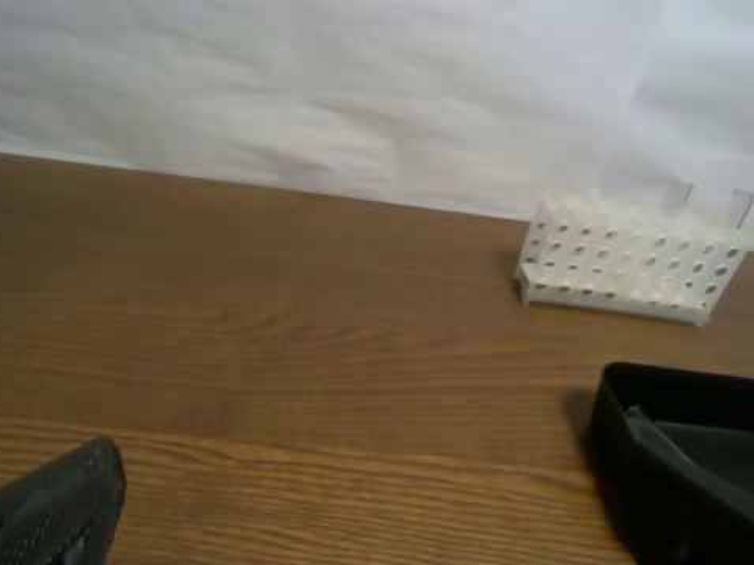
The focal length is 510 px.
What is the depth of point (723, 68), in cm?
54.8
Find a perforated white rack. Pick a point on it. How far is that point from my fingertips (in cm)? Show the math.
Where the fingertips would meet: at (369, 472), depth: about 9.6 cm
Perforated white rack: at (618, 259), depth: about 46.5 cm
Ahead = object depth - fingertip depth = 46.5 - 9.6 = 36.9 cm
Right of the fingertips: about 22.9 cm
Down from the fingertips: about -5.8 cm
Total distance = sqrt(ahead^2 + right^2 + down^2) = sqrt(36.9^2 + 22.9^2 + (-5.8)^2) = 43.8 cm
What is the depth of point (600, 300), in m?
0.486
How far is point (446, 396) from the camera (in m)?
0.362
